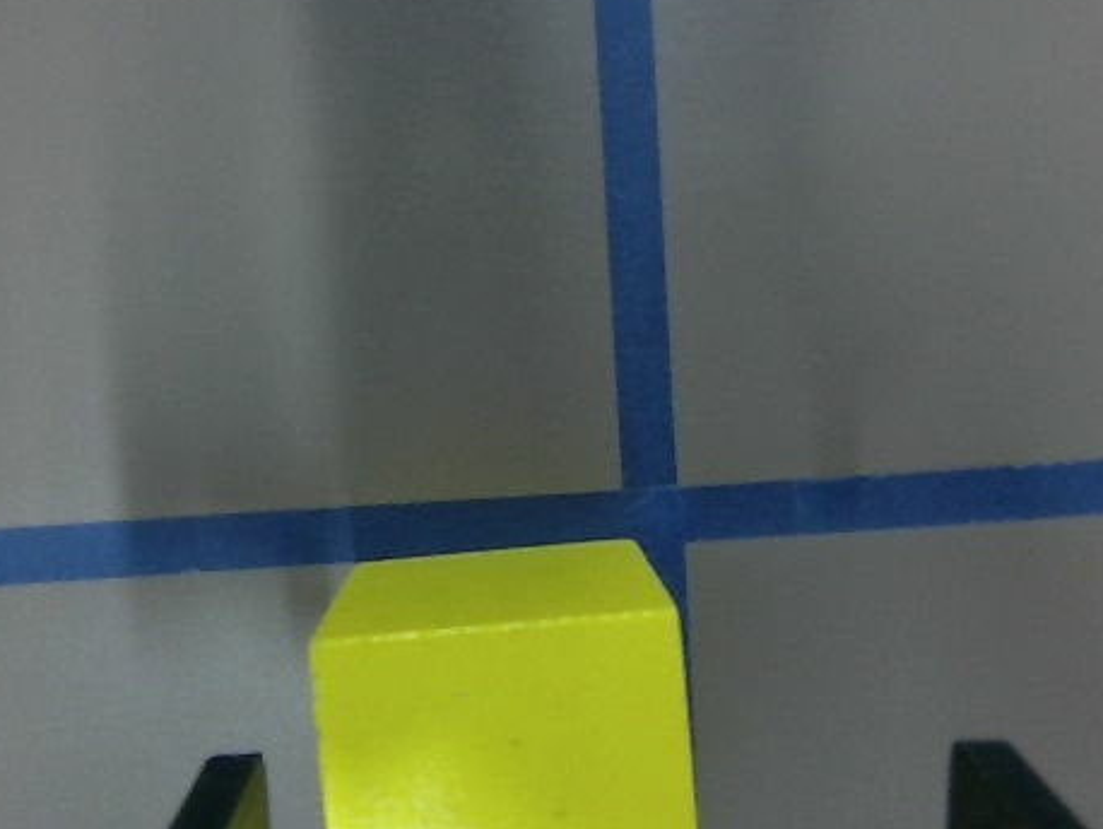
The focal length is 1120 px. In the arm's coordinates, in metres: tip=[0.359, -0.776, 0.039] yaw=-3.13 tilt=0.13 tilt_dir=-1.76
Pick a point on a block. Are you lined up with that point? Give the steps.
Block: at (504, 716)
Where the gripper would land: (601, 773)
Error right in the picture: about -0.013 m
Error up in the picture: about 0.012 m
Picture right, in the arm's axes = (cos(yaw), sin(yaw)) = (cos(-3.13), sin(-3.13)) = (-1.000, -0.012)
Picture up, in the arm's axes = (-sin(yaw), cos(yaw)) = (0.012, -1.000)
Move = error right * picture right + error up * picture up = -0.013 * (-1.000, -0.012) + 0.012 * (0.012, -1.000) = (0.013, -0.012) m
Goal = tip + move = (0.359, -0.776) + (0.013, -0.012) = (0.372, -0.788) m
Distance to move = sqrt(0.013^2 + (-0.012)^2) = 0.018 m
Lined up (within 0.02 m)? 0.018 < 0.02, so yes
